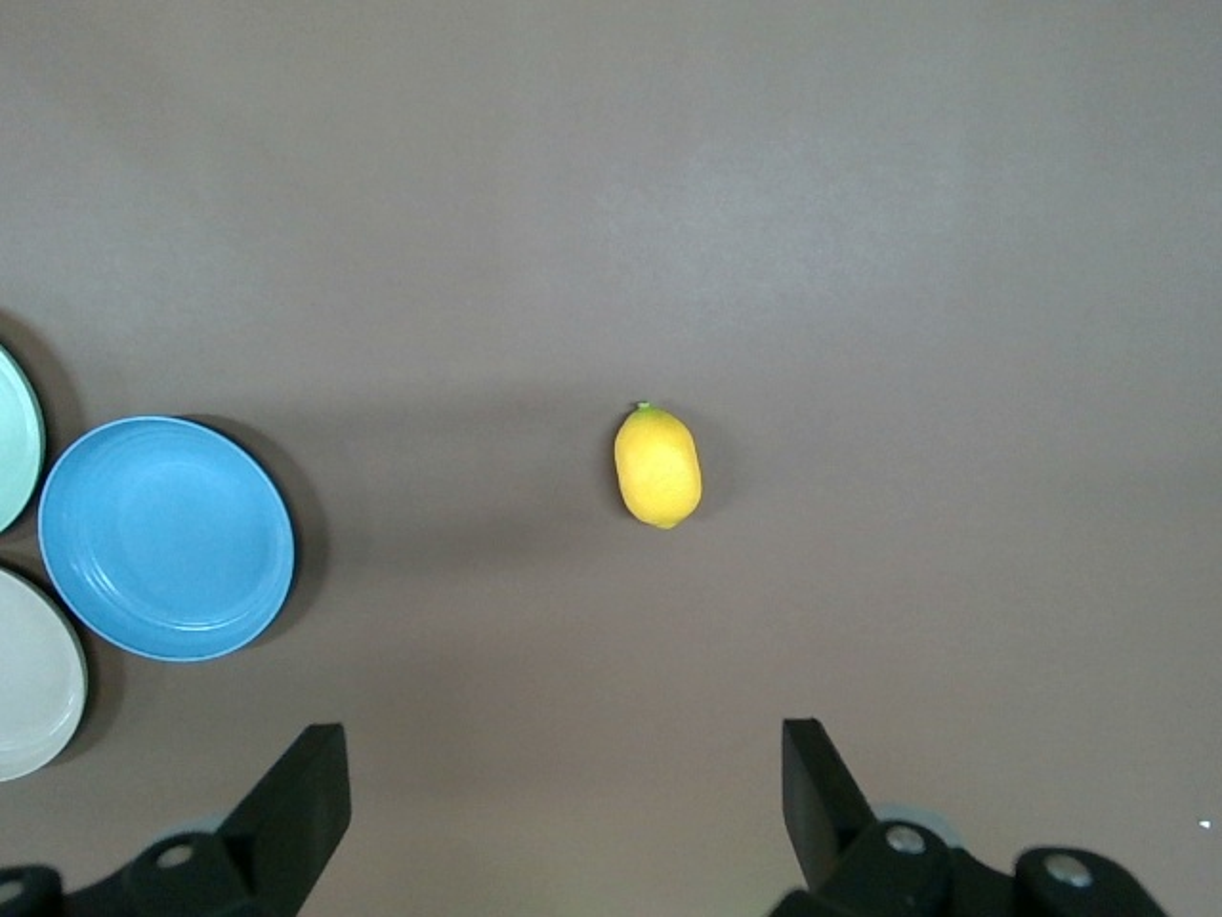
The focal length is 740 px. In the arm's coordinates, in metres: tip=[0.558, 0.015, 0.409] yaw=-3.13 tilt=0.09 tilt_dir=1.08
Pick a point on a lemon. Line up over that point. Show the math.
Lemon: at (655, 447)
Spot straight below the gripper: (617, 443)
Offset right in the image ≈ 0.027 m
Offset up in the image ≈ 0.001 m
Image right, in the arm's axes = (cos(yaw), sin(yaw)) = (cos(-3.13), sin(-3.13)) = (-1.000, -0.012)
Image up, in the arm's axes = (-sin(yaw), cos(yaw)) = (0.012, -1.000)
Move = offset right × image right + offset up × image up = 0.027 × (-1.000, -0.012) + 0.001 × (0.012, -1.000) = (-0.027, -0.001) m
New position = tip + move = (0.558, 0.015) + (-0.027, -0.001) = (0.531, 0.014) m
Length of the move = √((-0.027)² + (-0.001)²) = 0.027 m
Already lined up (within 0.02 m)? 0.027 ≥ 0.02, so no
